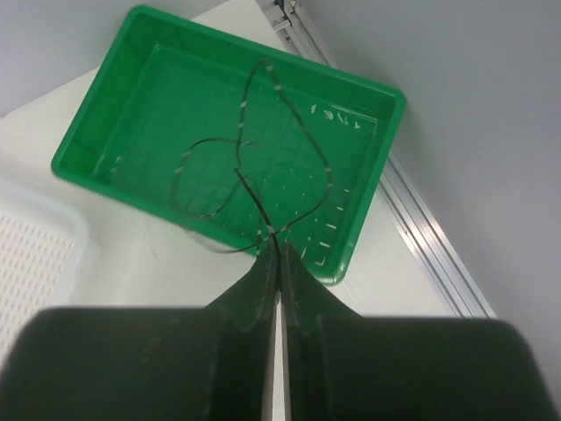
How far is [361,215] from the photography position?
1.274 feet

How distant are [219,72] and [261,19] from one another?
4.51 inches

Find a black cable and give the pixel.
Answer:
(241, 175)

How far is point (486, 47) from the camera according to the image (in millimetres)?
289

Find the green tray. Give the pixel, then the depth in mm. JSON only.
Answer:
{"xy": [173, 96], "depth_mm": 507}

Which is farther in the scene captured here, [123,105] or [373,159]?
[123,105]

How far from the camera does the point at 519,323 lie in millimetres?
427

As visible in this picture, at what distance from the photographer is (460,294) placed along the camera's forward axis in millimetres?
458

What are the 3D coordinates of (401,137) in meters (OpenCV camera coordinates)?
(0.166, -0.100, 0.474)

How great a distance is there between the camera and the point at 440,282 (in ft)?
1.507

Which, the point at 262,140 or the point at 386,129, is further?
the point at 262,140

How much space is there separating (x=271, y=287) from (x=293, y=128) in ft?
1.353

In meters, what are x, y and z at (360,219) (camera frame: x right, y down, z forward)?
(0.090, 0.010, 0.387)

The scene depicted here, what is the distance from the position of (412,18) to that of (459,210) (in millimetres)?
230

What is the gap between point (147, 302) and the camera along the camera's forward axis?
1.468 feet

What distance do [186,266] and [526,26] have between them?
0.420 meters

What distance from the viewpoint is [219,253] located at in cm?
45.5

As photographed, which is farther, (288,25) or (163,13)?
(288,25)

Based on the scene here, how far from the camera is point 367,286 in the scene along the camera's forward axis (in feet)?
1.444
